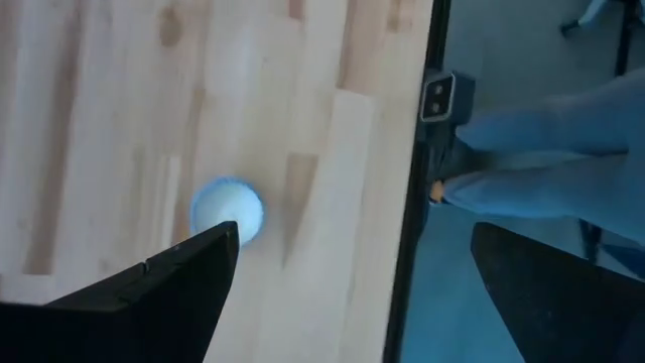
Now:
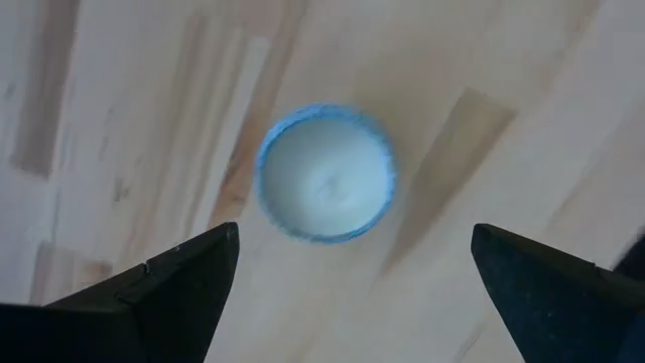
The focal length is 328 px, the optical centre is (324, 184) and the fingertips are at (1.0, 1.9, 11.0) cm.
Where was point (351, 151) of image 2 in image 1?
[238, 197]
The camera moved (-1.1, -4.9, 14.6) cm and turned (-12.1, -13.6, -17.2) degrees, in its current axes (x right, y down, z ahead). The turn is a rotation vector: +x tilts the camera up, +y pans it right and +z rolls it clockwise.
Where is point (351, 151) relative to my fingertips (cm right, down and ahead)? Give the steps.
In image 1: (238, 197)
Lens distortion: small
With the camera's turn undone = (238, 197) rotated by (12.1, 13.6, 17.2) degrees = (326, 114)
Disparity in y = 114 - 151 = -37 px
Pixels from centre = 114 - 184 = -70 px
Depth = (focal length * move down - pixels from centre * move ahead) / disparity = (328 * (-4.9) - (-70) * 14.6) / (-37) = (-1607.2 - (-1022)) / (-37) = -585.2 / (-37) = 15.8 cm
Right of the camera = (x - centre x) * depth / focal length = (351 - 324) * 15.8 / 328 = 1.3 cm
Down from the camera = (y - centre y) * depth / focal length = (151 - 184) * 15.8 / 328 = -1.6 cm
From the fingertips = (right, down, depth) - fingertips = (1.3, -1.6, 15.8) - (1.0, 1.9, 11.0) = (0.3, -3.5, 4.8) cm
Between the fingers? no
